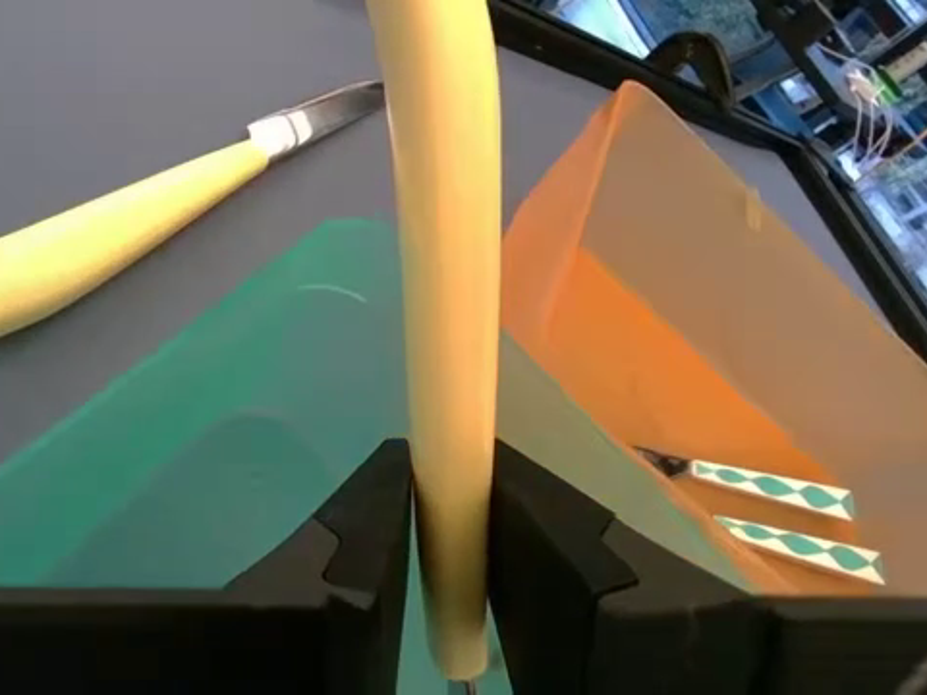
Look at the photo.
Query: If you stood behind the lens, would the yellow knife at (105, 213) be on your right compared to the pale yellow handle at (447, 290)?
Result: no
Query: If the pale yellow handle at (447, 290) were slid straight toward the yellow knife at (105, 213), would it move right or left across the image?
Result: left
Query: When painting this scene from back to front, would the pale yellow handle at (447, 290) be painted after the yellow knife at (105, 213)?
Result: yes
